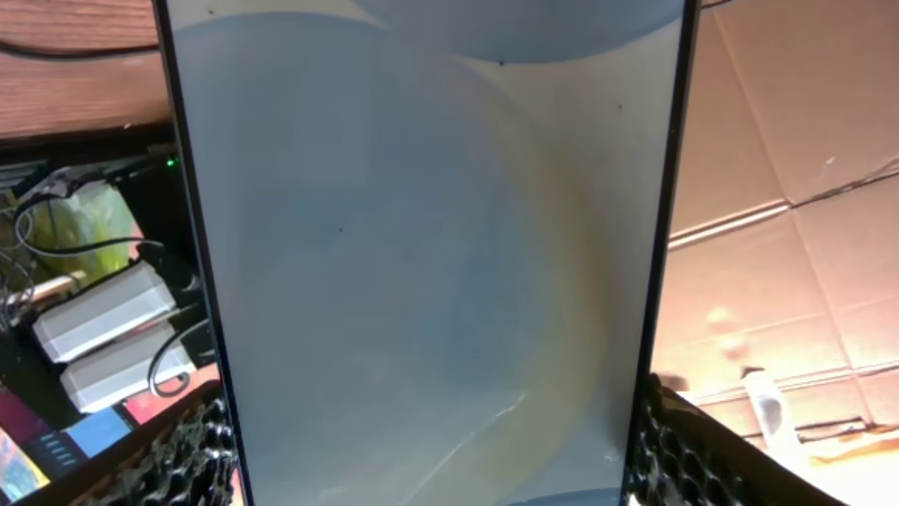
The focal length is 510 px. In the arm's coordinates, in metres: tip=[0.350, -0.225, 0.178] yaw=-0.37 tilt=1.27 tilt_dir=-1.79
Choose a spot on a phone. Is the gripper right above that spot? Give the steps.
Phone: pixel (429, 228)
Going straight down, the gripper lands at: (439, 406)
Offset right in the image ~ 0.014 m
Offset up in the image ~ 0.013 m
Image right, in the arm's axes = (cos(yaw), sin(yaw)) = (cos(-0.37), sin(-0.37)) = (0.932, -0.362)
Image up, in the arm's axes = (-sin(yaw), cos(yaw)) = (0.362, 0.932)
Move = offset right * image right + offset up * image up = 0.014 * (0.932, -0.362) + 0.013 * (0.362, 0.932) = (0.018, 0.007) m
New position = tip + move = (0.350, -0.225) + (0.018, 0.007) = (0.368, -0.218) m
Distance to move = sqrt(0.018**2 + 0.007**2) = 0.019 m
Lined up (within 0.02 m)? 0.019 < 0.02, so yes
